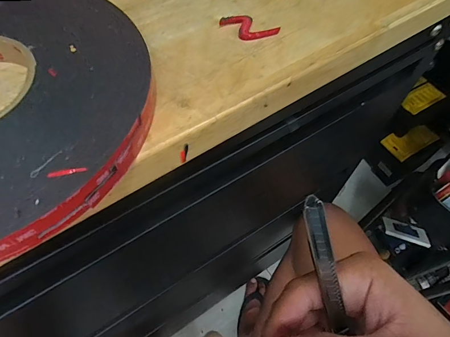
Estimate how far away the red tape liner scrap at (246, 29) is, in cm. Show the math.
Edges: (221, 17), (272, 36)
Physical span ≈ 4.0 cm
Span in pixels = √((272 − 221)² + (36 − 17)²) = 54 px
Focal length ≈ 320 px
Distance = focal length × physical span / span in pixels = 320 × 4.0 / 54 = 23.7 cm
